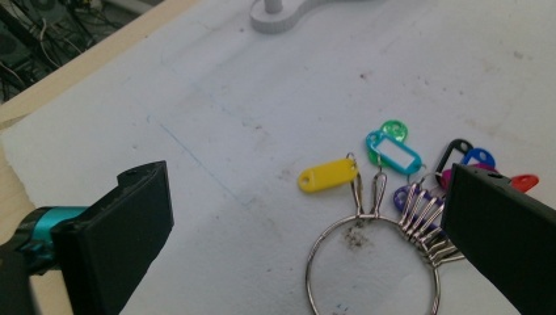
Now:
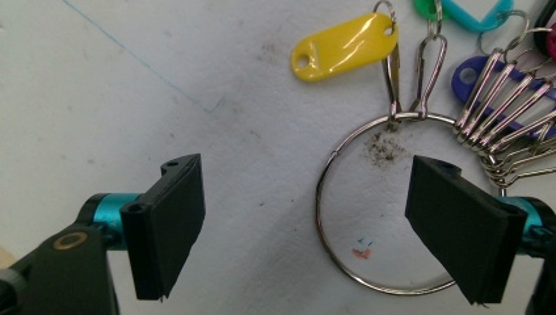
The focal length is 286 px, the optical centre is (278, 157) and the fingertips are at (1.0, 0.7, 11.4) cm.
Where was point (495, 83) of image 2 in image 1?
[416, 200]
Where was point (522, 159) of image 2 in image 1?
[442, 249]
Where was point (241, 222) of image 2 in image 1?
[253, 283]
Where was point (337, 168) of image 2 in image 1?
[323, 249]
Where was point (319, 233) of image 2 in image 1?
[308, 296]
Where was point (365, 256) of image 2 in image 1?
out of view
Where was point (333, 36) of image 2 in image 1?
[323, 168]
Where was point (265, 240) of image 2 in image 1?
[268, 299]
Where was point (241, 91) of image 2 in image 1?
[266, 194]
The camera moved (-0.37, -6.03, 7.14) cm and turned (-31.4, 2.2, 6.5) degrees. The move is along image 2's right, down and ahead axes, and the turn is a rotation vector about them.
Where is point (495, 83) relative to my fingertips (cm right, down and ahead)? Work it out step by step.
Match in image 1: (416, 200)
Lens distortion: small
With the camera's turn undone = (416, 200) rotated by (31.4, -2.2, -6.5) degrees = (409, 20)
Shift in x = 409 - 495 = -86 px
Pixels from centre = 409 - 278 = 131 px
Depth = (focal length × move right - pixels from centre × move ahead) / shift = (286 × (-0.37) - 131 × 7.14) / (-86) = (-105.82 - 935.34) / (-86) = -1041.16 / (-86) = 12.1 cm
Right of the camera = (x - centre x) × depth / focal length = (495 - 278) × 12.1 / 286 = 9.2 cm
Down from the camera = (y - centre y) × depth / focal length = (83 - 157) × 12.1 / 286 = -3.1 cm
From the fingertips = (right, down, depth) - fingertips = (9.2, -3.1, 12.1) - (1.0, 0.7, 11.4) = (8.2, -3.8, 0.7) cm
Would closing now pinch that exact spot? no
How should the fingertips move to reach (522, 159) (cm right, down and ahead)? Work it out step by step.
Match in image 1: (442, 249)
Lens distortion: small
With the camera's turn undone = (442, 249) rotated by (31.4, -2.2, -6.5) degrees = (427, 70)
Shift in x = 427 - 522 = -95 px
Pixels from centre = 427 - 278 = 149 px
Depth = (focal length × move right - pixels from centre × move ahead) / shift = (286 × (-0.37) - 149 × 7.14) / (-95) = (-105.82 - 1063.86) / (-95) = -1169.68 / (-95) = 12.3 cm
Right of the camera = (x - centre x) × depth / focal length = (522 - 278) × 12.3 / 286 = 10.5 cm
Down from the camera = (y - centre y) × depth / focal length = (159 - 157) × 12.3 / 286 = 0.1 cm
From the fingertips = (right, down, depth) - fingertips = (10.5, 0.1, 12.3) - (1.0, 0.7, 11.4) = (9.5, -0.6, 0.9) cm
Would closing now pinch that exact spot? no
